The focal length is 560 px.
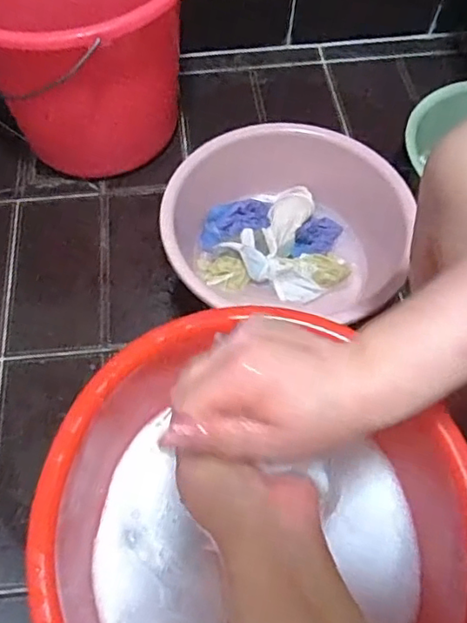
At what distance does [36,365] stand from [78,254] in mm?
227

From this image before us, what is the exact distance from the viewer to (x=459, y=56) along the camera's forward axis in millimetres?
1170

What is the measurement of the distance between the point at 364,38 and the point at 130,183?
0.614 m

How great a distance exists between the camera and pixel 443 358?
12.39 inches

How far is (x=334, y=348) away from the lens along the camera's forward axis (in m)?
0.329

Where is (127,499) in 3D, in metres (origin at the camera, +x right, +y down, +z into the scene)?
(-0.108, 0.186, 0.566)

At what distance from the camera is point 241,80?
111.2 cm

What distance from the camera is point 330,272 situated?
85.4cm

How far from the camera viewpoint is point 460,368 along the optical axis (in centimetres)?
31.4

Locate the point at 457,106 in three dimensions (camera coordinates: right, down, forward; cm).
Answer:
(36.4, -33.7, 92.6)

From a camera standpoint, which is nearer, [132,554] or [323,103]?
[132,554]

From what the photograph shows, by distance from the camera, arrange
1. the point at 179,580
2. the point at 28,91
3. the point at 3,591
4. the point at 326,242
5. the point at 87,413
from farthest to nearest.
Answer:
the point at 326,242
the point at 28,91
the point at 3,591
the point at 179,580
the point at 87,413

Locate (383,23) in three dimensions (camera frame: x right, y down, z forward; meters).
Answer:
(0.313, -0.606, 1.167)

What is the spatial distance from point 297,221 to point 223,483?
0.623m

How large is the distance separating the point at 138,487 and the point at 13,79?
596 mm

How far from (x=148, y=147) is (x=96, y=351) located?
37.5 cm

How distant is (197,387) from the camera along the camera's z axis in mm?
301

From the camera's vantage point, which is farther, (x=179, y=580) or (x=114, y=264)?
(x=114, y=264)

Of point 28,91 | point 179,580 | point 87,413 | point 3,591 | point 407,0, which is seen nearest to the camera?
point 87,413

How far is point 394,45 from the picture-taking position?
1184mm

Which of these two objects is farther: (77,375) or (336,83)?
(336,83)

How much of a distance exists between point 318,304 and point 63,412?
0.413m

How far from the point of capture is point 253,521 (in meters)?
0.298
